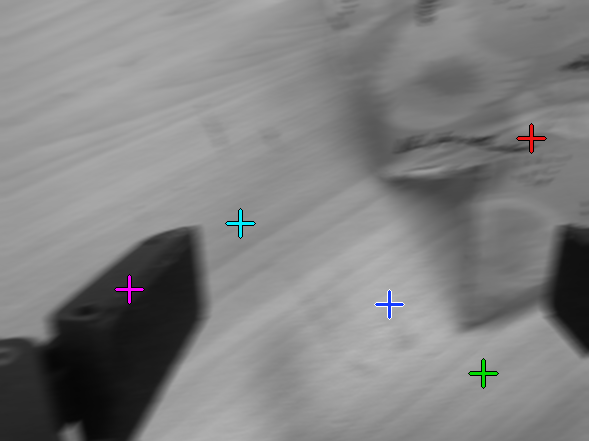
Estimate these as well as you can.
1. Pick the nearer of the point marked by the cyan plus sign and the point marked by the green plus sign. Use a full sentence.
Between the point marked by the cyan plus sign and the point marked by the green plus sign, the lens is nearest to the point marked by the green plus sign.
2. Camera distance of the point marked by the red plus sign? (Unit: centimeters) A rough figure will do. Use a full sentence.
From the viewpoint of this photo, the point marked by the red plus sign is 14 centimeters away.
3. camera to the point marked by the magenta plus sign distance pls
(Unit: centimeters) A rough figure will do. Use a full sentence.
Relative to the camera, the point marked by the magenta plus sign sits at a depth of 7 centimeters.
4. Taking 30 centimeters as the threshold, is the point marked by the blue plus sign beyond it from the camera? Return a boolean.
false
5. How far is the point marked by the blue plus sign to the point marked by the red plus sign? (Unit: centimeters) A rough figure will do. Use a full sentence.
Going straight from the point marked by the blue plus sign to the point marked by the red plus sign covers 8 centimeters.
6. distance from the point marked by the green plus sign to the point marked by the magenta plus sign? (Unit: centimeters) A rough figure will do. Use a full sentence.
Measured point to point, the point marked by the green plus sign and the point marked by the magenta plus sign are 10 centimeters apart.
